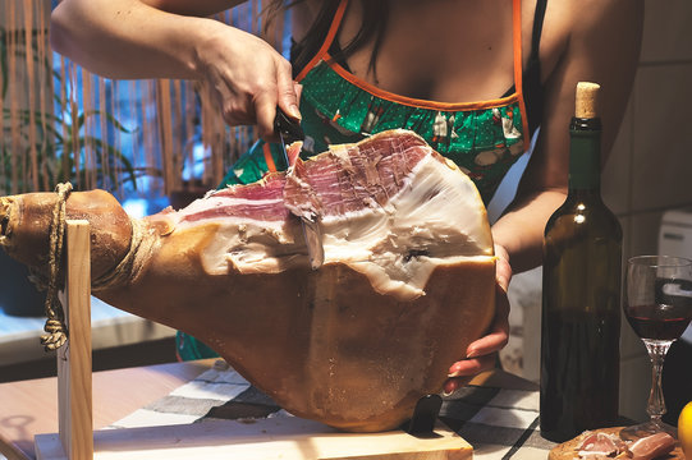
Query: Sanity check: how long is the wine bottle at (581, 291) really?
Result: about 0.34 metres
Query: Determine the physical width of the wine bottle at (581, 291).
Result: about 0.07 metres
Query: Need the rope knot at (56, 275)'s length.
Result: about 0.14 metres
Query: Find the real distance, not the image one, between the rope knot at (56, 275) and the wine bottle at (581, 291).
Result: about 0.51 metres
